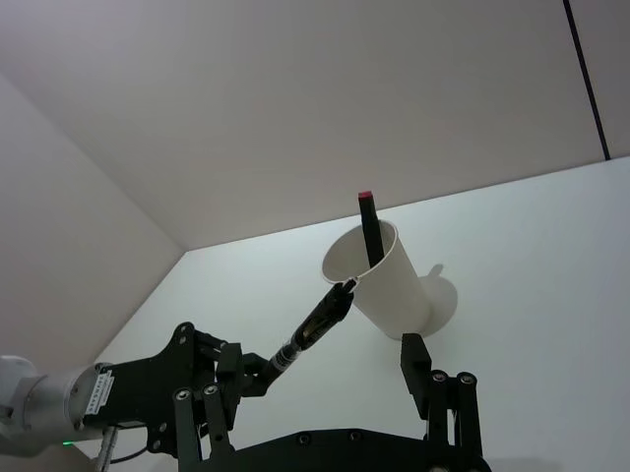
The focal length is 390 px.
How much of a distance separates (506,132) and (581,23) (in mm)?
128

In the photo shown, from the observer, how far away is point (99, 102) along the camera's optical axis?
30.90 inches

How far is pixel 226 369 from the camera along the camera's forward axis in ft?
0.51

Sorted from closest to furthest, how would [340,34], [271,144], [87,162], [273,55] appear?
[340,34], [273,55], [271,144], [87,162]

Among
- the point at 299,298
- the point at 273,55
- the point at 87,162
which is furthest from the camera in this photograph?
the point at 87,162

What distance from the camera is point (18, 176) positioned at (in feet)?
2.54

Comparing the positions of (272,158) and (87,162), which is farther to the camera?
(87,162)

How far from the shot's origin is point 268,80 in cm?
56.3

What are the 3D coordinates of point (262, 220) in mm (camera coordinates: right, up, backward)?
(-107, 33, -831)

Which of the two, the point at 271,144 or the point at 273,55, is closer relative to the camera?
the point at 273,55

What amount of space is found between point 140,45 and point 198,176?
0.884ft

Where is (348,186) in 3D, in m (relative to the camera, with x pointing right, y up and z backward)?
(0.061, 0.083, -0.645)

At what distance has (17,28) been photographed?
72.9 cm

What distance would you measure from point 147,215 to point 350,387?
737mm

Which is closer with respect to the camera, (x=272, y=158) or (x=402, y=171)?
(x=402, y=171)

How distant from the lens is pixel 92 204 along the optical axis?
2.831 feet

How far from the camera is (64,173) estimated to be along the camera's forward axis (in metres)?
0.83

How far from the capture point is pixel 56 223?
2.675 ft

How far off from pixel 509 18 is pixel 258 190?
19.75 inches

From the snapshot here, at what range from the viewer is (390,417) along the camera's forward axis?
377 mm

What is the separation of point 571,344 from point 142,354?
2.325 ft

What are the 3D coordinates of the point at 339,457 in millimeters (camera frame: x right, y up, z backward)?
(8, -67, -116)

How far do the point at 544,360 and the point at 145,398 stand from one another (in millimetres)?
333
